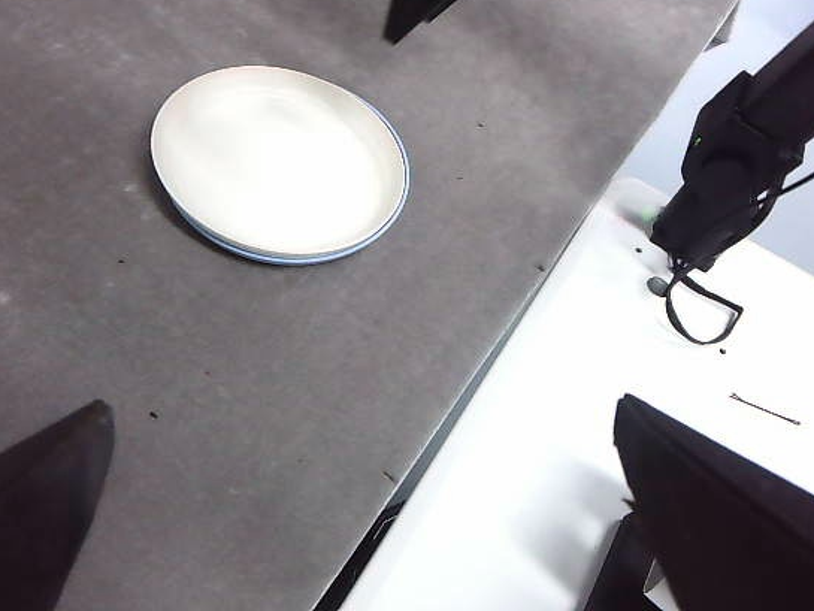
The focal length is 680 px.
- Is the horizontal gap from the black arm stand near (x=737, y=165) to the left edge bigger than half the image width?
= yes
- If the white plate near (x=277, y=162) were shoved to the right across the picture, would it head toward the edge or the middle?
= the middle
